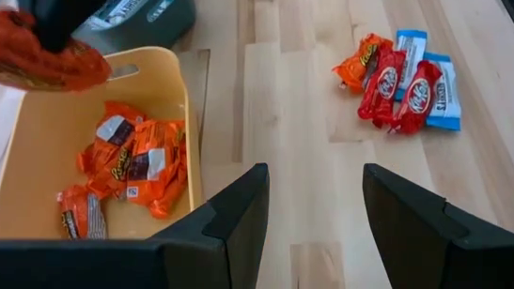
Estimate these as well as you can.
[request] Which side of the orange packet at column 158, row 134, left or right from the camera's view, can a gripper come in from sideways with no risk of bumping the red candy at column 409, row 120?
[reply] Left.
[request] If the gripper must avoid moving toward the red candy at column 409, row 120, should it shift right or left in the camera image?
[reply] Left.
